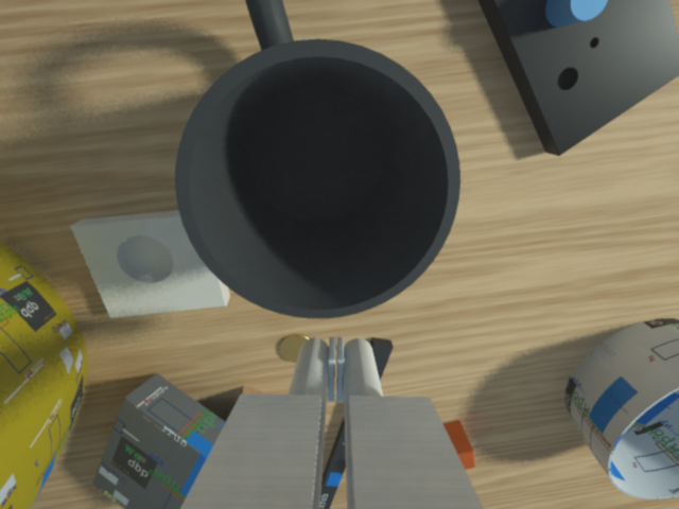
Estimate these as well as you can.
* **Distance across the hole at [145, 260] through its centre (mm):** 28
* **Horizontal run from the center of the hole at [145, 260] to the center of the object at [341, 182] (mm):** 106
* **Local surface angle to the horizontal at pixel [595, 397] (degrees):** 82
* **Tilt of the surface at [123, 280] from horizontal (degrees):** 1
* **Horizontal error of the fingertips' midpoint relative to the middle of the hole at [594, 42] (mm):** 169
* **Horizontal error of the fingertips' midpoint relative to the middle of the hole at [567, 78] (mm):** 153
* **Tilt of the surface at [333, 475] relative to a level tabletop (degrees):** 1
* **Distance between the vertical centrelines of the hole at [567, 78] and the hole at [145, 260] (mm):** 228
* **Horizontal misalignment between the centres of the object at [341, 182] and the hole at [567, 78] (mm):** 123
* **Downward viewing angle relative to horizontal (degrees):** 64
